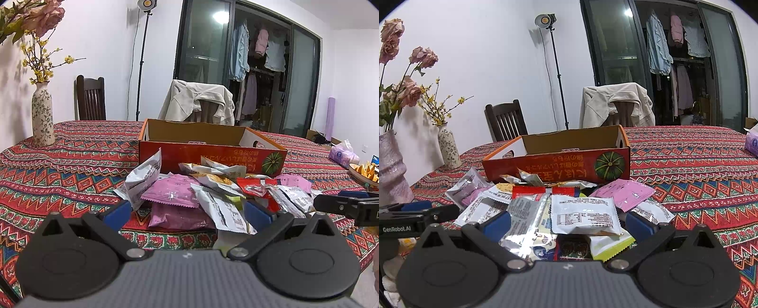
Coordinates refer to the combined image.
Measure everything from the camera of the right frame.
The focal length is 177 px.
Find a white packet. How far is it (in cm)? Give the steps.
Location: (584, 218)
Endpoints: (550, 213), (618, 217)
Span in the image = √((618 - 550)² + (217 - 213)²) = 68 px
Actual span ≈ 8.2 cm
Distance = focal length × actual span / span in the image = 177 × 8.2 / 68 = 21.3 cm
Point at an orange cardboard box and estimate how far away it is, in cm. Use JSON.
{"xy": [558, 166], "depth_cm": 34.1}
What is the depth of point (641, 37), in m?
1.530
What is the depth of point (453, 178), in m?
0.513
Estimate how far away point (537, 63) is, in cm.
165.8
